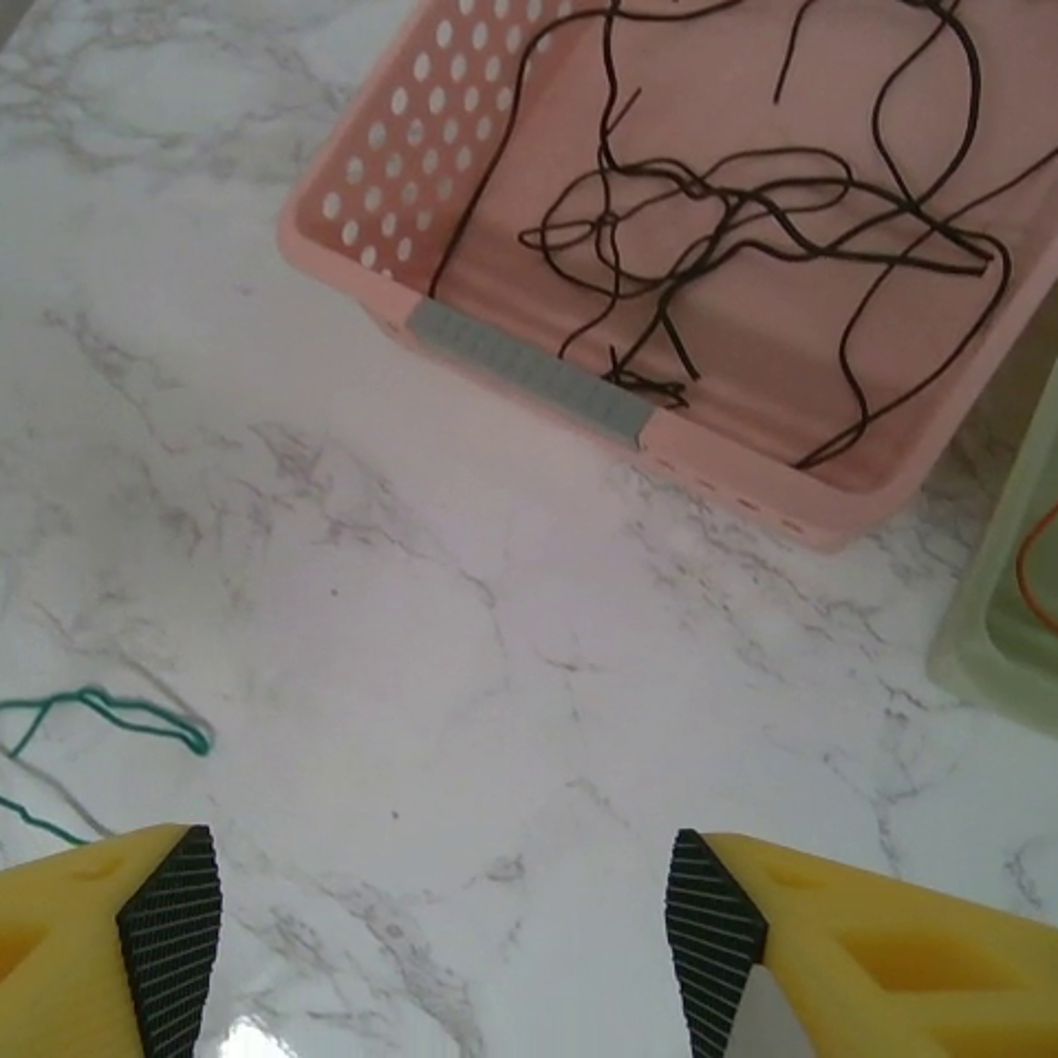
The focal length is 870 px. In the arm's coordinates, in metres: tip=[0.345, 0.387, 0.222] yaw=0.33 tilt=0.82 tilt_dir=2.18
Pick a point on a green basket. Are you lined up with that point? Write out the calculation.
Green basket: at (995, 655)
Going straight down, the gripper lands at: (627, 842)
Offset right in the image ≈ 0.091 m
Offset up in the image ≈ 0.041 m
Image right, in the arm's axes = (cos(yaw), sin(yaw)) = (cos(0.33), sin(0.33)) = (0.946, 0.324)
Image up, in the arm's axes = (-sin(yaw), cos(yaw)) = (-0.324, 0.946)
Move = offset right × image right + offset up × image up = 0.091 × (0.946, 0.324) + 0.041 × (-0.324, 0.946) = (0.073, 0.068) m
Goal = tip + move = (0.345, 0.387) + (0.073, 0.068) = (0.418, 0.455) m
Distance to move = √(0.073² + 0.068²) = 0.100 m
Lined up (within 0.02 m)? 0.100 ≥ 0.02, so no
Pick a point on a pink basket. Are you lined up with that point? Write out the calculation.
Pink basket: at (373, 214)
Going straight down, the gripper lands at: (627, 842)
Offset right in the image ≈ -0.070 m
Offset up in the image ≈ 0.212 m
Image right, in the arm's axes = (cos(yaw), sin(yaw)) = (cos(0.33), sin(0.33)) = (0.946, 0.324)
Image up, in the arm's axes = (-sin(yaw), cos(yaw)) = (-0.324, 0.946)
Move = offset right × image right + offset up × image up = -0.070 × (0.946, 0.324) + 0.212 × (-0.324, 0.946) = (-0.135, 0.178) m
Goal = tip + move = (0.345, 0.387) + (-0.135, 0.178) = (0.210, 0.565) m
Distance to move = √((-0.135)² + 0.178²) = 0.223 m
Lined up (within 0.02 m)? 0.223 ≥ 0.02, so no
